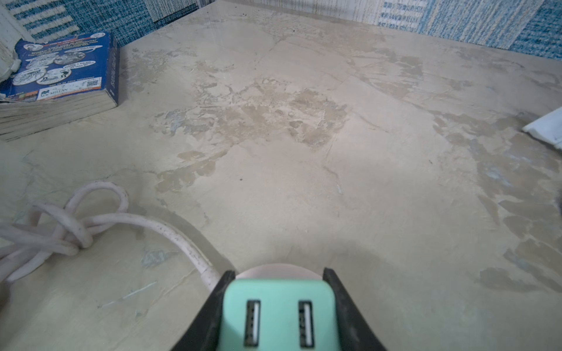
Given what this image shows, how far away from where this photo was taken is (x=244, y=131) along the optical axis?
225mm

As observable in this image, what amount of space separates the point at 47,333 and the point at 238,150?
0.599 feet

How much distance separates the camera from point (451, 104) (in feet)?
0.751

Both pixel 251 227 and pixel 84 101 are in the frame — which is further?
pixel 84 101

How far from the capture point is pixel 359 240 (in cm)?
15.2

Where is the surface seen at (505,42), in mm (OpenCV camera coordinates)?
(344, -186, 299)

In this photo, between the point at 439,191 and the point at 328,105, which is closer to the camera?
the point at 439,191

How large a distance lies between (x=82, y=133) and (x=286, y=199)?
26.2cm

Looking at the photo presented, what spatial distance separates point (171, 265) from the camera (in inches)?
5.92

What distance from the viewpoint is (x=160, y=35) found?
383 millimetres

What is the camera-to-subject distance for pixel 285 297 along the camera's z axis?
71mm

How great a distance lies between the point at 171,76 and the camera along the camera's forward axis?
0.979 ft

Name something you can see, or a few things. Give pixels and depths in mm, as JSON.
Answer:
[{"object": "round pink socket block", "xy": [278, 271], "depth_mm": 115}, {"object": "mint-green charger", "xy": [279, 315], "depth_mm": 67}]

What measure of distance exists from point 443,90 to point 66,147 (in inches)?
17.79

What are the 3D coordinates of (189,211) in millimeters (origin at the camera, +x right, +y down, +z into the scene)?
(-78, 31, 174)

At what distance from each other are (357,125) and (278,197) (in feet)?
0.395

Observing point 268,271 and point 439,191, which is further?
point 439,191

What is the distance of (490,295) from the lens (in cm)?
12.8
